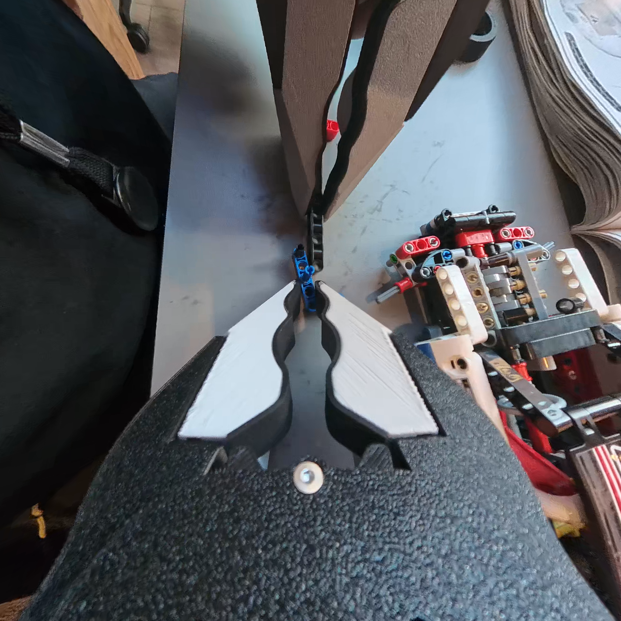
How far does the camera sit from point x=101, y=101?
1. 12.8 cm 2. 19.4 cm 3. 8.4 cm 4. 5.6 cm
1
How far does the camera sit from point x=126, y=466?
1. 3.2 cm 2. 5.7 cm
2
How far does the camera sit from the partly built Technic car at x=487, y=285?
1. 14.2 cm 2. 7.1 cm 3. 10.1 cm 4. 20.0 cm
1
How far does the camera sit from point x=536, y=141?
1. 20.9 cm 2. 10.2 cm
1
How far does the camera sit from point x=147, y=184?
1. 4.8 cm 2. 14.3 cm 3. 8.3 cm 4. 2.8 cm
2
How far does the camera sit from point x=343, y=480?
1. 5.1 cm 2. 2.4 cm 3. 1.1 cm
1
